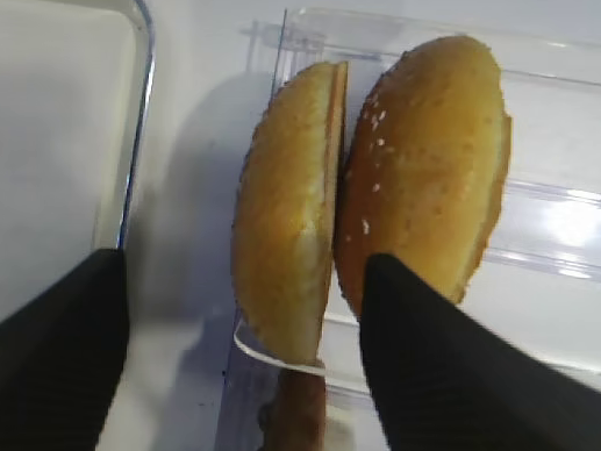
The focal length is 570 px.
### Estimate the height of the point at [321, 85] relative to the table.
~3.3 in.

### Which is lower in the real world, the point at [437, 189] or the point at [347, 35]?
The point at [347, 35].

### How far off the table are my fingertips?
~4.9 in.

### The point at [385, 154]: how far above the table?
~3.7 in.

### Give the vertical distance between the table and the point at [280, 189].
~3.9 in.

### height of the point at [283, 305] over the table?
~3.9 in.

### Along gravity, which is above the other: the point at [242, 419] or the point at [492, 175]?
The point at [492, 175].

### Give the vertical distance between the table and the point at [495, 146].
~4.1 in.

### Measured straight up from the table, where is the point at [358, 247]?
~3.5 in.

